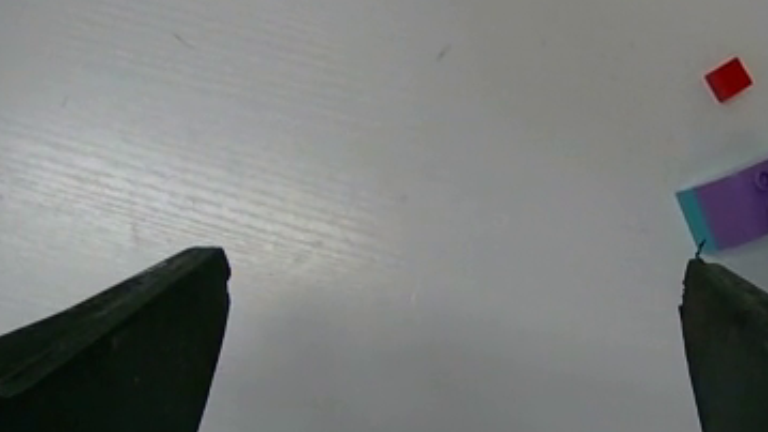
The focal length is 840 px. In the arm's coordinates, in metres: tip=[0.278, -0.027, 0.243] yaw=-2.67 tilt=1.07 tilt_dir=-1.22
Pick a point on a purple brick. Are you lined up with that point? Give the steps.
Purple brick: at (762, 199)
Spot straight below the gripper: (354, 306)
Error right in the picture: about 0.177 m
Error up in the picture: about 0.049 m
Picture right, in the arm's axes = (cos(yaw), sin(yaw)) = (cos(-2.67), sin(-2.67)) = (-0.891, -0.454)
Picture up, in the arm's axes = (-sin(yaw), cos(yaw)) = (0.454, -0.891)
Move = error right * picture right + error up * picture up = 0.177 * (-0.891, -0.454) + 0.049 * (0.454, -0.891) = (-0.135, -0.124) m
Target = tip + move = (0.278, -0.027) + (-0.135, -0.124) = (0.143, -0.151) m
Length of the move = sqrt((-0.135)^2 + (-0.124)^2) = 0.183 m
Lined up (within 0.02 m)? 0.183 >= 0.02, so no
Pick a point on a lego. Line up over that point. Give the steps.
Lego: at (728, 78)
Spot straight below the gripper: (354, 306)
Error right in the picture: about 0.177 m
Error up in the picture: about 0.114 m
Picture right, in the arm's axes = (cos(yaw), sin(yaw)) = (cos(-2.67), sin(-2.67)) = (-0.891, -0.454)
Picture up, in the arm's axes = (-sin(yaw), cos(yaw)) = (0.454, -0.891)
Move = error right * picture right + error up * picture up = 0.177 * (-0.891, -0.454) + 0.114 * (0.454, -0.891) = (-0.106, -0.182) m
Target = tip + move = (0.278, -0.027) + (-0.106, -0.182) = (0.172, -0.209) m
Length of the move = sqrt((-0.106)^2 + (-0.182)^2) = 0.211 m
Lined up already (within 0.02 m)? 0.211 >= 0.02, so no
